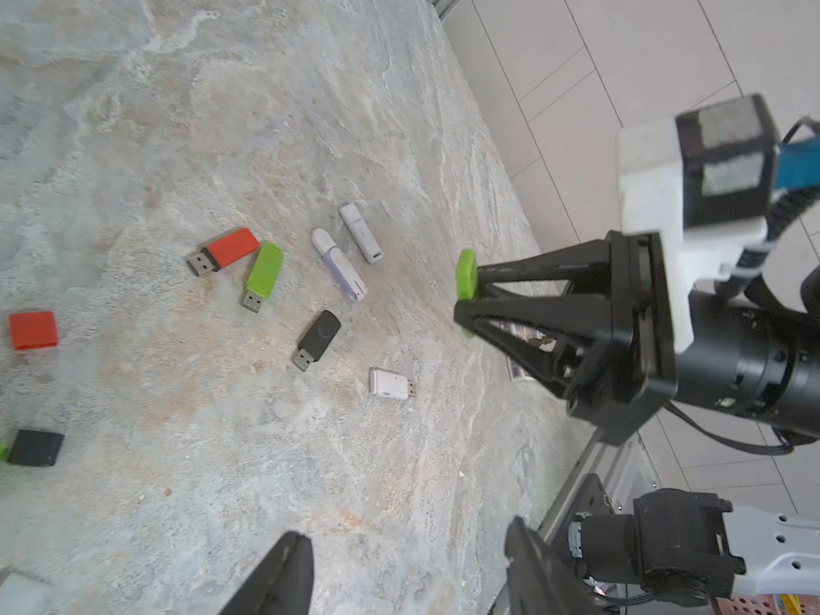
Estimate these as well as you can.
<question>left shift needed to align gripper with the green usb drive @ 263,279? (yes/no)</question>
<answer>yes</answer>
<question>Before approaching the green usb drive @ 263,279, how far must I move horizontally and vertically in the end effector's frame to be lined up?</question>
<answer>0.108m to the left, 0.023m down</answer>
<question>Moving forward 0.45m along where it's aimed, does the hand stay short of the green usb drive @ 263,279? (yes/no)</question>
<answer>no</answer>
